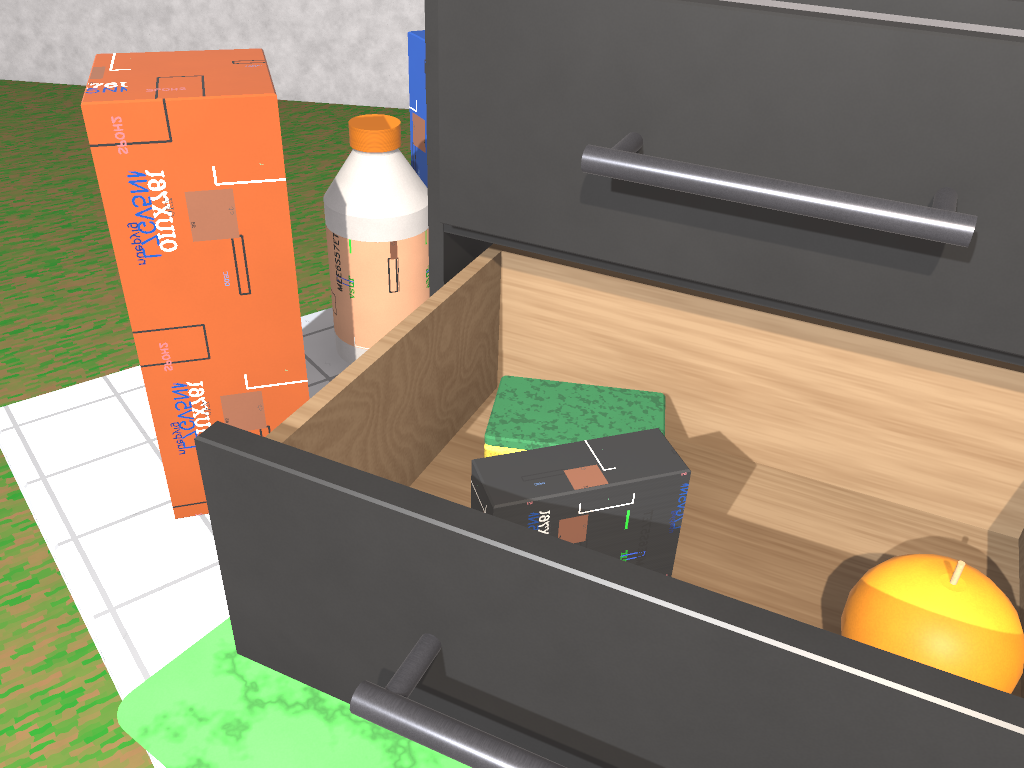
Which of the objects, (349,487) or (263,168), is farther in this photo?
(263,168)

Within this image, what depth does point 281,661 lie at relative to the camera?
36.0cm

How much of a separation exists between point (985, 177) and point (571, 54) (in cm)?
16.5

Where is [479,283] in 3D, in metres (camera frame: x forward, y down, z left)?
(0.477, -0.053, 0.017)

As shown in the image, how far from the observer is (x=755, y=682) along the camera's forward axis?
0.254 metres

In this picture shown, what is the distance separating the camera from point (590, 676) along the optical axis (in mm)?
283

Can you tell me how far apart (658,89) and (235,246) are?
0.189 meters

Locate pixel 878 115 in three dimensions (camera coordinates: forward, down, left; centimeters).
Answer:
(33.1, -9.9, -13.5)

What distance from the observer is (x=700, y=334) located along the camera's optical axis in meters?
0.466

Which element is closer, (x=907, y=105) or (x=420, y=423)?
(x=907, y=105)

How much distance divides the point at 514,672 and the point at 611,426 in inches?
7.14

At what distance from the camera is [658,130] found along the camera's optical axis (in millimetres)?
369

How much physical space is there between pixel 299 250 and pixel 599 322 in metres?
2.004

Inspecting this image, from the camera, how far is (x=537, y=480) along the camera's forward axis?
34.3 centimetres

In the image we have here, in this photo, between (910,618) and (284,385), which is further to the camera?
(284,385)

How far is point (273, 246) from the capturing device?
391 mm

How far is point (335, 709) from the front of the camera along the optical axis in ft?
1.196
